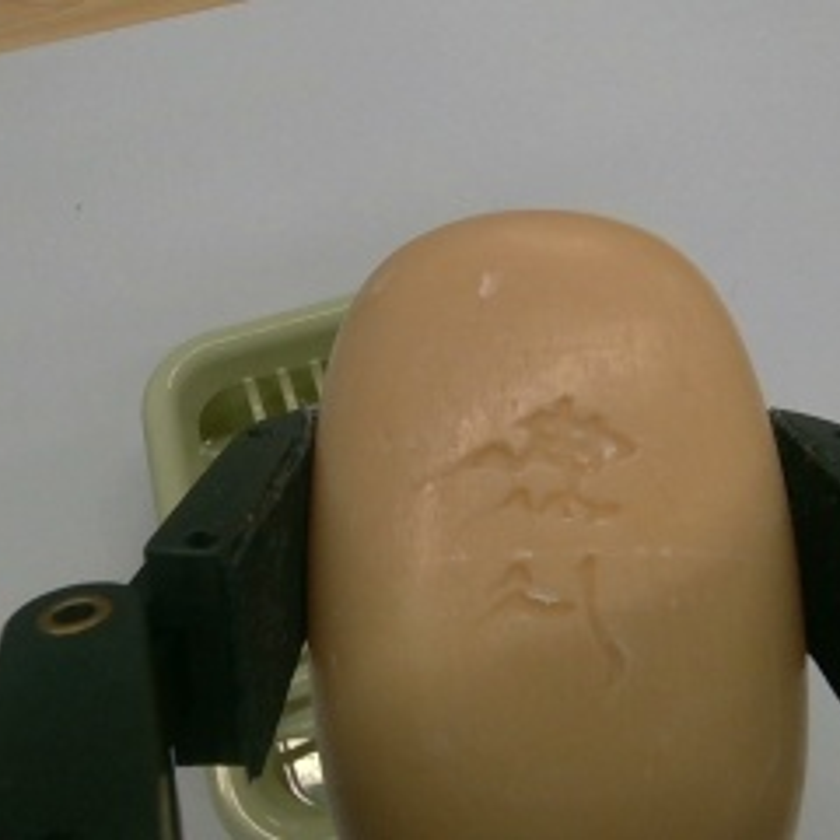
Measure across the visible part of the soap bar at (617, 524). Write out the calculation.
Actual size ≈ 5.2 cm
Opposite edges: (313, 524), (789, 524)
Size in the image = 789 − 313 = 476 px
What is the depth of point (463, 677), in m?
0.072
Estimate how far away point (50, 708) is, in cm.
5.5
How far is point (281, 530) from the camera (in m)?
0.079
